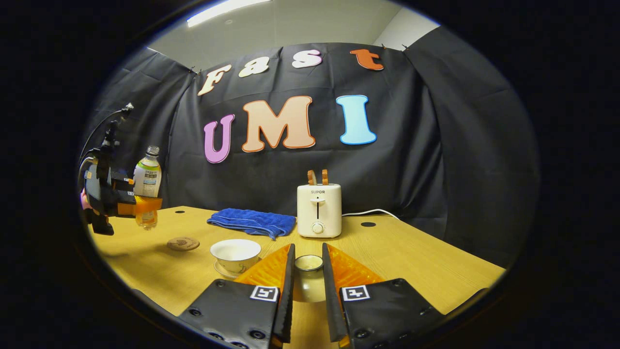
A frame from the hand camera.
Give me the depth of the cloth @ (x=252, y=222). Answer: 0.475 metres
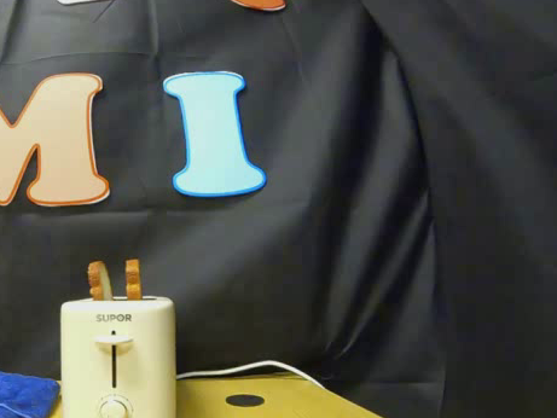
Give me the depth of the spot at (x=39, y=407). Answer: 0.335 metres
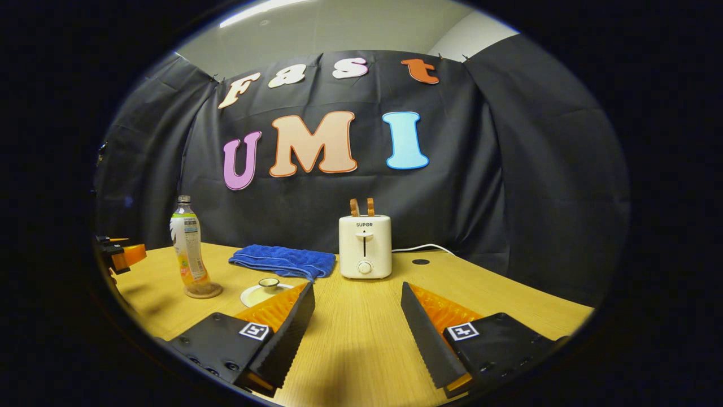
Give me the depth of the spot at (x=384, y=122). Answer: 0.696 metres
